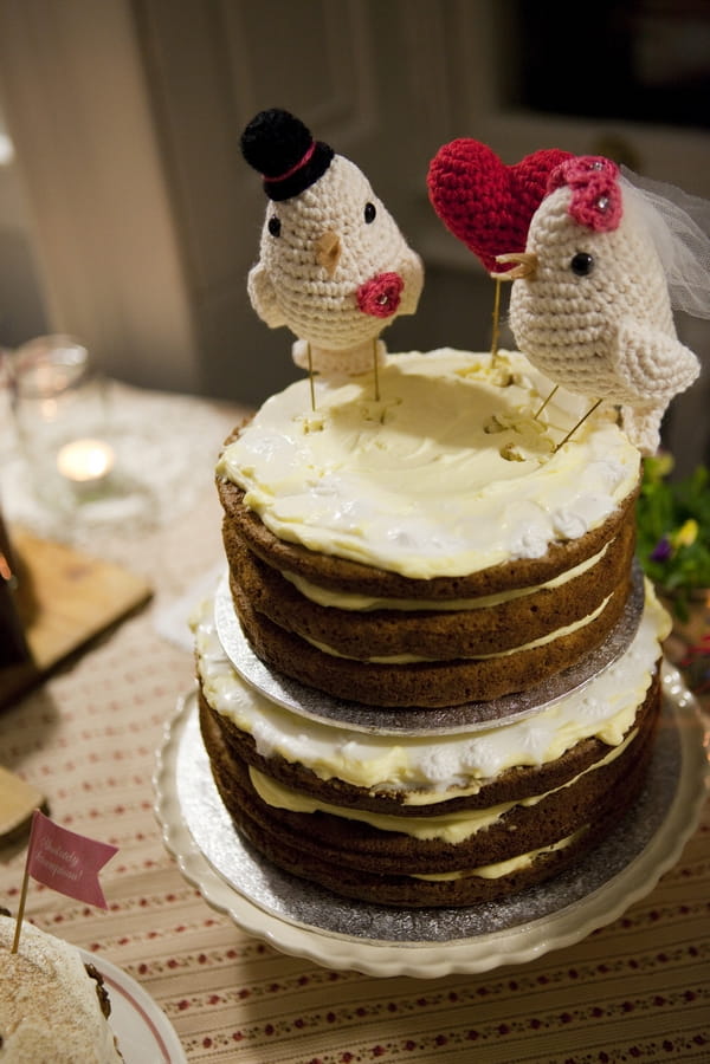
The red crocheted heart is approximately 5.8 centimetres in width.
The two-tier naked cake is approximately 21.1 centimetres in width.
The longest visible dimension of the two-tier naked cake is 38.5 centimetres.
